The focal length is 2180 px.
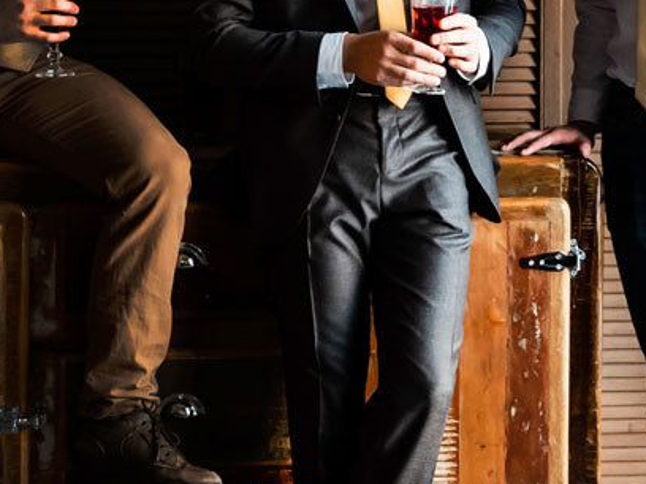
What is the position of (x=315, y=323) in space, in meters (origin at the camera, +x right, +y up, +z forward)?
(-0.01, -0.13, 3.61)

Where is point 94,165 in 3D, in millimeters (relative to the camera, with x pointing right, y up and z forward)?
(-397, 134, 3780)

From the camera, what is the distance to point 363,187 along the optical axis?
363cm

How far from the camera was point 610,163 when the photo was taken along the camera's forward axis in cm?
391

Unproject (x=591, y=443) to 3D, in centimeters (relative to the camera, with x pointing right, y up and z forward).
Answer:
(49, -37, 414)

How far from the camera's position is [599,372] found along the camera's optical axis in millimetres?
4105

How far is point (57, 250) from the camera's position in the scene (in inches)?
152

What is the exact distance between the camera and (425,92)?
12.2 feet

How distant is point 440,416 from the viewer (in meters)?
3.65

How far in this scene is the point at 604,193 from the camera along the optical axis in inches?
159

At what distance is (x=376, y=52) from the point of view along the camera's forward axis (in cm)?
350

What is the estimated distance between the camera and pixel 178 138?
4216mm
